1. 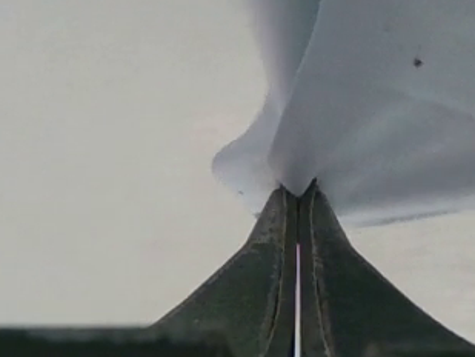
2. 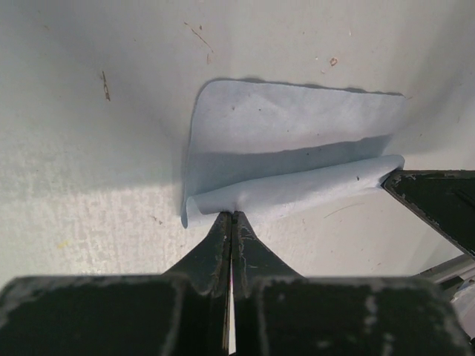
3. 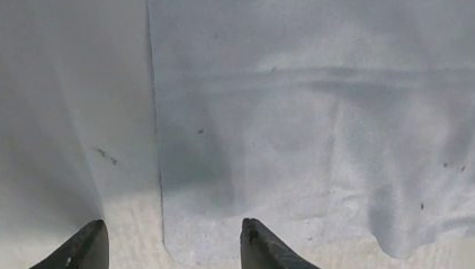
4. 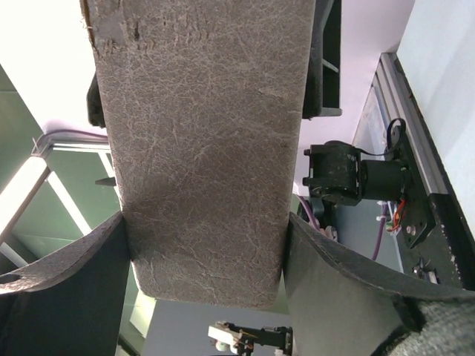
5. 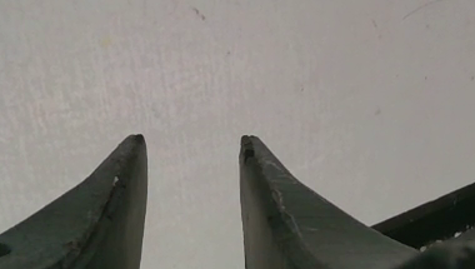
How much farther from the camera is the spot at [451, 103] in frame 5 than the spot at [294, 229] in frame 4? 0.227 m.
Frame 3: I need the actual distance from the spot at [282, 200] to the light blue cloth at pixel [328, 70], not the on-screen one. About 0.045 m.
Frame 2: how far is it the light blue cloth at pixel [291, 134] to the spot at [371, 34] About 0.062 m.
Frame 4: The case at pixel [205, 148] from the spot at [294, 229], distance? About 0.045 m.
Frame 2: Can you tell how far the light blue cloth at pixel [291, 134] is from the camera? About 0.168 m.
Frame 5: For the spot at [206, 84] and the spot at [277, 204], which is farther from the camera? The spot at [206, 84].
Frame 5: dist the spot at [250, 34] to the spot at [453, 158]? About 0.196 m.
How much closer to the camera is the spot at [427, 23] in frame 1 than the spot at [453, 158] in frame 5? 0.210 m.
